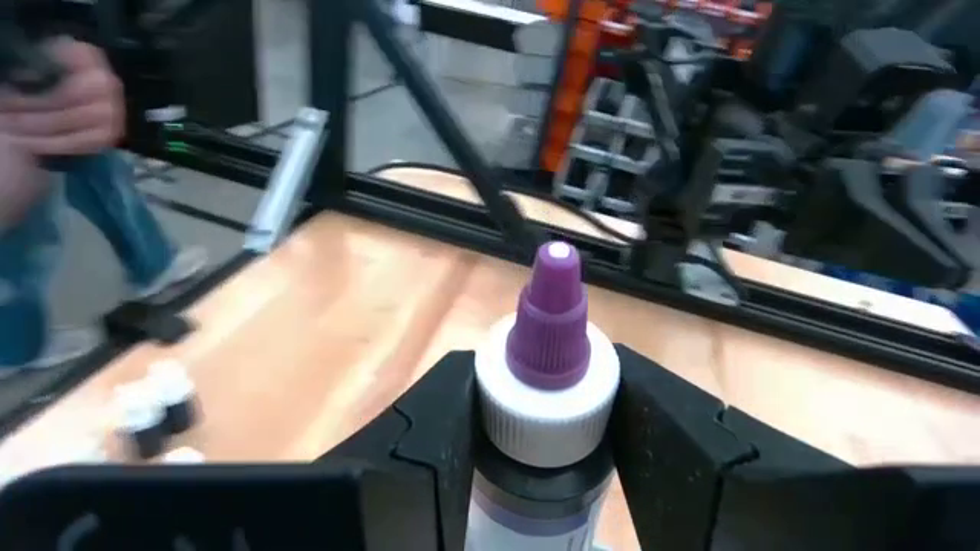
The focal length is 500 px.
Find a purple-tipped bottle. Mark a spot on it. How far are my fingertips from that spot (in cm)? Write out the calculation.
Where the fingertips would meet: at (540, 364), depth ≈ 10.9 cm
Purple-tipped bottle: at (545, 339), depth ≈ 8.0 cm
Forward = object depth - fingertip depth = 8.0 - 10.9 = -2.9 cm
Right of the fingertips ≈ -0.2 cm
Down from the fingertips ≈ -0.9 cm
Straight-line distance = sqrt(forward^2 + right^2 + down^2) = sqrt((-2.9)^2 + (-0.2)^2 + (-0.9)^2) = 3.0 cm
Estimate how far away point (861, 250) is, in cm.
25.1
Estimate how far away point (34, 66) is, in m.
0.39
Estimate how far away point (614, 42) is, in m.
1.97
